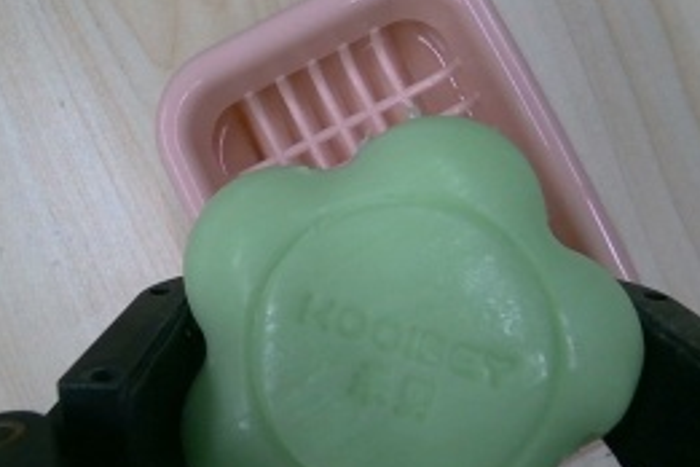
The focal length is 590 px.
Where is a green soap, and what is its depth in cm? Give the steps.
Position in the image: (422, 369)
Opposite edges: (210, 352), (642, 352)
Apparent span = 642 - 210 = 432 px
Physical span ~ 5.6 cm
Distance from the camera = focal length * physical span / apparent span = 590 * 5.6 / 432 = 7.6 cm
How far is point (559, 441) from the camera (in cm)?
7.1
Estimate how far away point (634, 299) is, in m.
0.087
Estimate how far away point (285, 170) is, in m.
0.079
